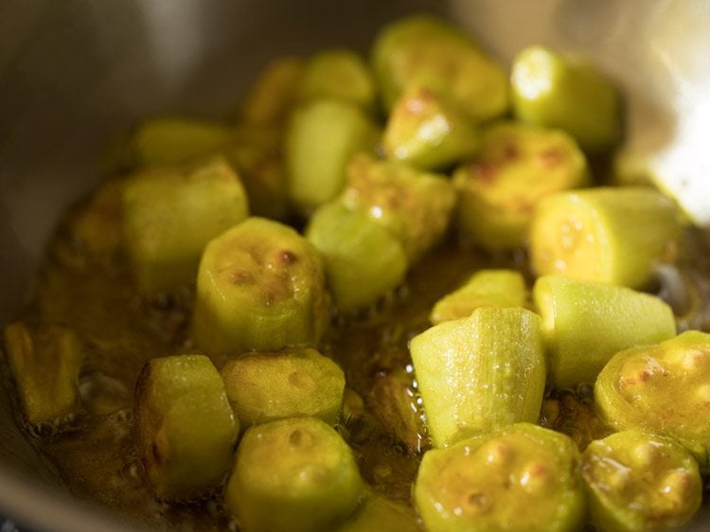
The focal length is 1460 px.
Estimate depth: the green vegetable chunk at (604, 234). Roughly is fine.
28 centimeters
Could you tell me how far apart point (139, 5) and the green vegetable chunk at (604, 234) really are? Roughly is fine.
11 centimeters
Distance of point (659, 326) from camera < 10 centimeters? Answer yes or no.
no
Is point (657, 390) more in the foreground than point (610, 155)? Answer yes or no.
yes
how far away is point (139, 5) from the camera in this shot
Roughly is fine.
32 centimeters
